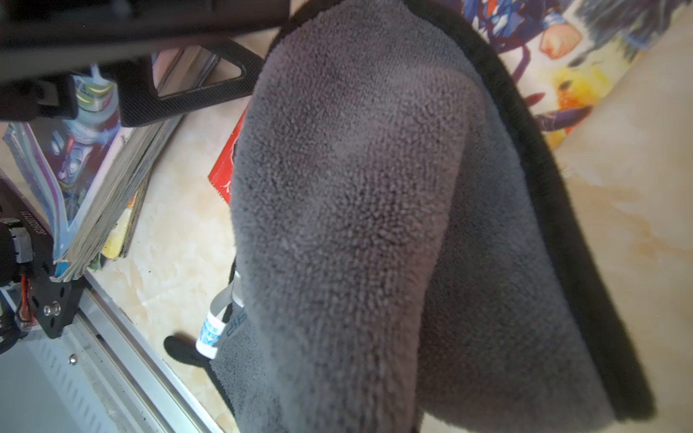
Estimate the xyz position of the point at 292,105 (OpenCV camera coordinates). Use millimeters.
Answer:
(-18, -33, 81)

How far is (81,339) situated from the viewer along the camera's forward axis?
0.241 m

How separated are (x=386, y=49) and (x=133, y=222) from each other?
23.9 cm

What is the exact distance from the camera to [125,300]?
0.217m

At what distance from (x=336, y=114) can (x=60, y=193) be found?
27.4 cm

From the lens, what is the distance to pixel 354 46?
8.6 cm

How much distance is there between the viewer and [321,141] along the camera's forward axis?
0.079 meters

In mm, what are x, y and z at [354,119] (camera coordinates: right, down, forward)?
(3, -28, 79)

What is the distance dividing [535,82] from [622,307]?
98mm

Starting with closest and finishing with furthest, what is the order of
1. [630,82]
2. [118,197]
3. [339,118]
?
[339,118]
[630,82]
[118,197]

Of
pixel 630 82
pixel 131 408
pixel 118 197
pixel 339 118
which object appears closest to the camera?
pixel 339 118

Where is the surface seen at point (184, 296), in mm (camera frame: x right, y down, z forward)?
(-129, 63, 192)

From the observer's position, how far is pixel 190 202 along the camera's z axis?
18.8cm

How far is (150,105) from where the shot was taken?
0.114 m

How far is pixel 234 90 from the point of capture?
0.133 meters

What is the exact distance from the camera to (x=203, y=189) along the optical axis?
7.23 inches

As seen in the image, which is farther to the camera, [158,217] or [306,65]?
[158,217]

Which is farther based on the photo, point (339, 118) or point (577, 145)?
point (577, 145)

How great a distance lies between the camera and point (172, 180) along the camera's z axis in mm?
195

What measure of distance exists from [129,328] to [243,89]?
229 millimetres

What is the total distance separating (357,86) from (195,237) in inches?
6.68

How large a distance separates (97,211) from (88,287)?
10.9 cm
